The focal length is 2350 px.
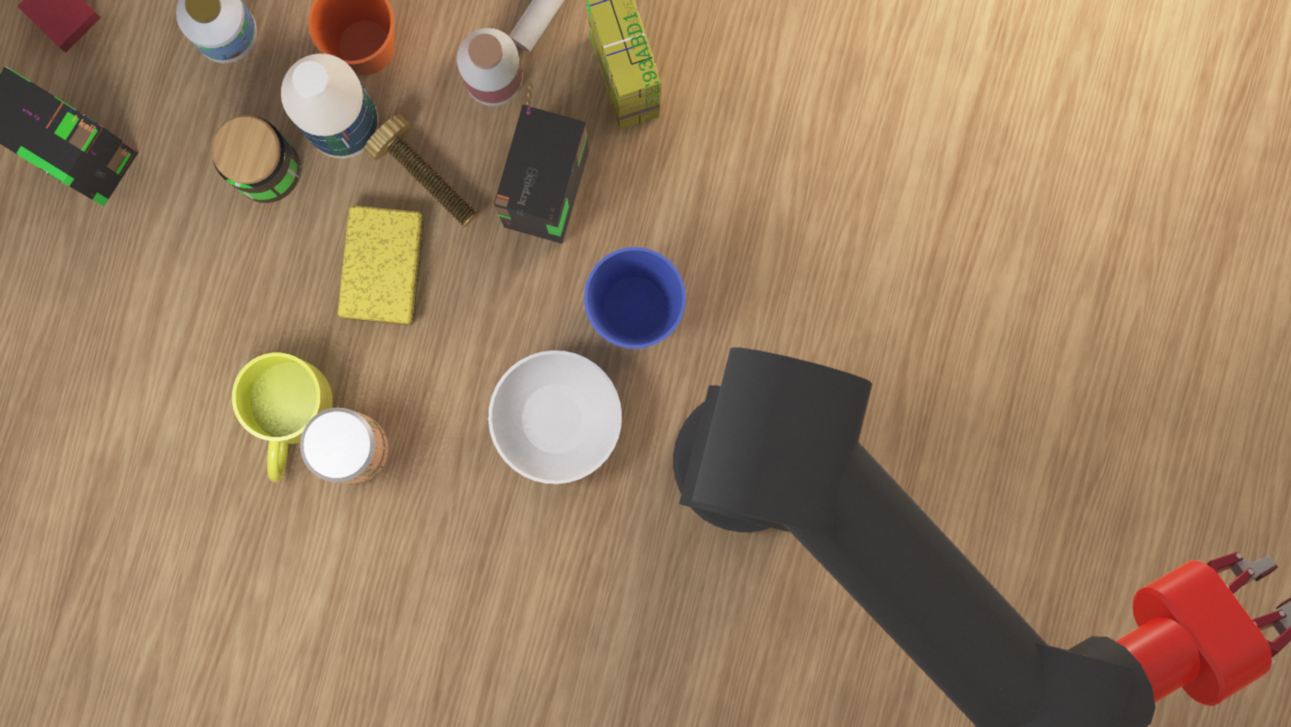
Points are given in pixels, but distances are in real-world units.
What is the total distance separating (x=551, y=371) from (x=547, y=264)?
0.10 m

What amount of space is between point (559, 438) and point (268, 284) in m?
0.31

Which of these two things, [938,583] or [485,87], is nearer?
[938,583]

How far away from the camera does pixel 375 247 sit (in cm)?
217.6

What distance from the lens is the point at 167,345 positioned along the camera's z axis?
2200 mm

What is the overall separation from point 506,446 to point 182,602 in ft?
1.10

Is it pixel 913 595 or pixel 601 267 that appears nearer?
pixel 913 595

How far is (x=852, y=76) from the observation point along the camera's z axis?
87.39 inches

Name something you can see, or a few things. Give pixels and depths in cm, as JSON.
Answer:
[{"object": "bolt", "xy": [417, 167], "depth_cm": 218.1}, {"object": "box", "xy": [61, 138], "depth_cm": 204.7}]

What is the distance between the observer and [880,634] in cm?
218.6

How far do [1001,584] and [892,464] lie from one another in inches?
5.94

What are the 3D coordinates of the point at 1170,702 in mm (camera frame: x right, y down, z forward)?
(488, 315, 2184)

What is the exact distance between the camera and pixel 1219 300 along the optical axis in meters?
2.21

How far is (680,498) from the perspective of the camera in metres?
2.19

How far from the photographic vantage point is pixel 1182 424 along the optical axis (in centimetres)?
220.0

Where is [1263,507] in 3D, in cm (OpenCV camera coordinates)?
(57.7, 13.5, 219.6)

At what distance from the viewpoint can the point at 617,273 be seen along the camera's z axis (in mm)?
2173

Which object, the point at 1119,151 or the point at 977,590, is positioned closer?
the point at 977,590
